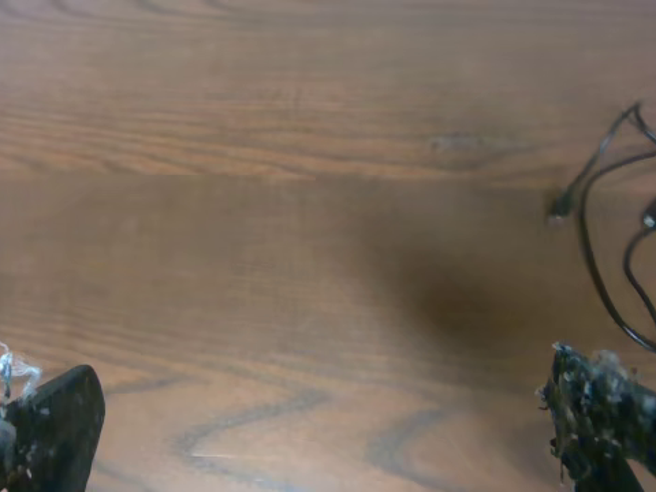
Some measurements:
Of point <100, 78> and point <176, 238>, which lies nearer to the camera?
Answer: point <176, 238>
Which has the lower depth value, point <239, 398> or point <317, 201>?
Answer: point <239, 398>
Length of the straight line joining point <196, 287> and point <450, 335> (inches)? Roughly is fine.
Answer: 8 in
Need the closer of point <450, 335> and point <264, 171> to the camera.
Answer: point <450, 335>
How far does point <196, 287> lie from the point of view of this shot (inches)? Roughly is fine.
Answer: 14 in
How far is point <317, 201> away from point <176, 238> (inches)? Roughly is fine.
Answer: 5 in
